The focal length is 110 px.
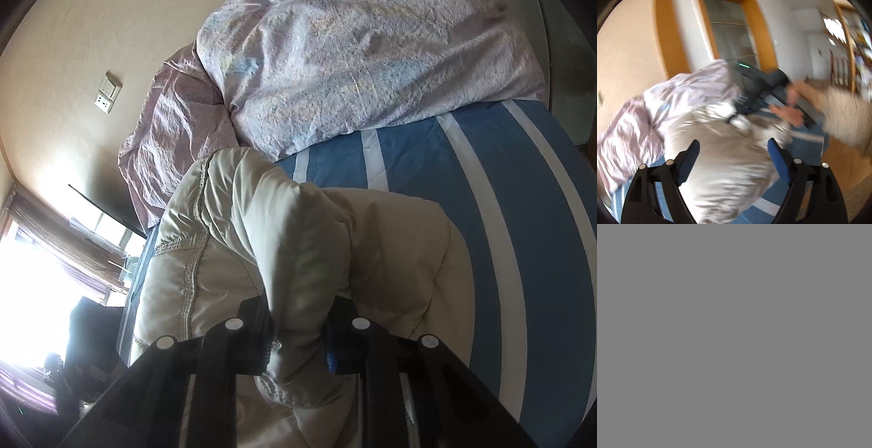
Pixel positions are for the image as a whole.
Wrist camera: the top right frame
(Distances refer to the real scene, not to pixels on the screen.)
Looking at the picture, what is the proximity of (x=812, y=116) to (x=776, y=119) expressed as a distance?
0.273ft

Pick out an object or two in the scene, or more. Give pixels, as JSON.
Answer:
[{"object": "jacket", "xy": [727, 165]}]

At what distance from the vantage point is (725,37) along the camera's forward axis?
3.445 ft

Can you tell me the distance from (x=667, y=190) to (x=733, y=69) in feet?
4.28

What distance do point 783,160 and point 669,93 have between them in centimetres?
54.2

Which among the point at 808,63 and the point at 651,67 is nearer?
the point at 651,67

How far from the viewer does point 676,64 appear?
1.744 ft

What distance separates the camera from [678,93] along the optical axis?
0.47 meters

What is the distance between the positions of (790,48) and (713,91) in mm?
1994

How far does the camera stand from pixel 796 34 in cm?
185.1

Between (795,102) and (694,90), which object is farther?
(694,90)

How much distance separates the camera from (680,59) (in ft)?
1.78

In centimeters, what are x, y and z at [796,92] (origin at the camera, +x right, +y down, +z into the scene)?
(11.6, -3.6, 17.1)

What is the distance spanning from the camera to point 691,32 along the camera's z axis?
0.54 metres

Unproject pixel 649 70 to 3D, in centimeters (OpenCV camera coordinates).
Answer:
(-49.2, -24.1, 43.6)

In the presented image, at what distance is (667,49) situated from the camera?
46.4 cm

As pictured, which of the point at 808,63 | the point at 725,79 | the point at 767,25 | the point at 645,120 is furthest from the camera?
the point at 808,63

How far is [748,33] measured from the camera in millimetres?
1272
